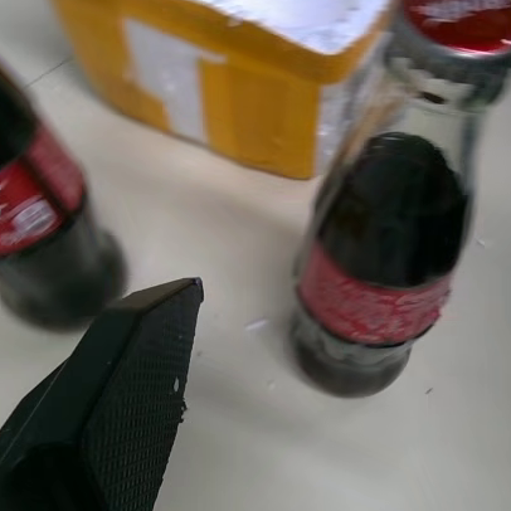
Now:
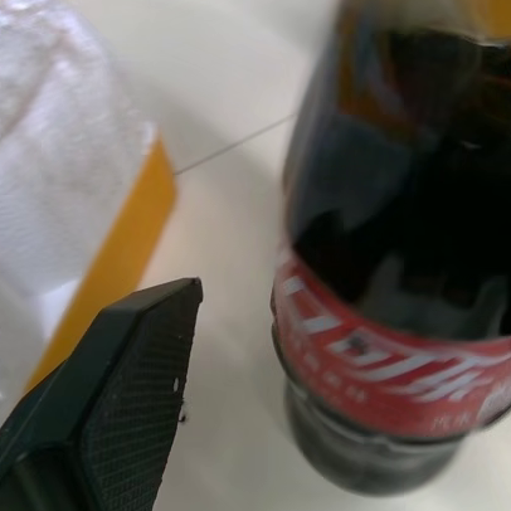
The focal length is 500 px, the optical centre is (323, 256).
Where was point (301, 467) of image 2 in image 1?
[31, 334]
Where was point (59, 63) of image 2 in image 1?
out of view
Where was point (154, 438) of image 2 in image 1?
on the gripper
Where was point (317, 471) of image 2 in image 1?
[42, 334]
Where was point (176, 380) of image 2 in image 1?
on the gripper
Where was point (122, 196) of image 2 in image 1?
out of view
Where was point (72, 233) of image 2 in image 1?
out of view
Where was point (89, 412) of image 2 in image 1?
on the gripper
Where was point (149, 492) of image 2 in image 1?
on the gripper
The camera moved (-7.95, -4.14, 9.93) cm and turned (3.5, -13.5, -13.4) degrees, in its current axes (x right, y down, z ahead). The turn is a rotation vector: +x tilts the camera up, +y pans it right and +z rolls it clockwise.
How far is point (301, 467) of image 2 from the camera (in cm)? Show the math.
In image 1: (31, 334)
Lens distortion: small
With the camera's turn undone = (31, 334) rotated by (-3.5, 13.5, 13.4) degrees = (158, 305)
Shift in y = 305 − 467 = -162 px
Pixels from centre = 305 − 256 = 49 px
Depth = (focal length × move down − pixels from centre × move ahead) / shift = (500 × (-4.14) − 49 × 9.93) / (-162) = (-2070 − 486.57) / (-162) = -2556.57 / (-162) = 15.8 cm
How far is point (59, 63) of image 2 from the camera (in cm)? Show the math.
In image 1: out of view, so can't triangulate
Depth ≈ 14.3 cm
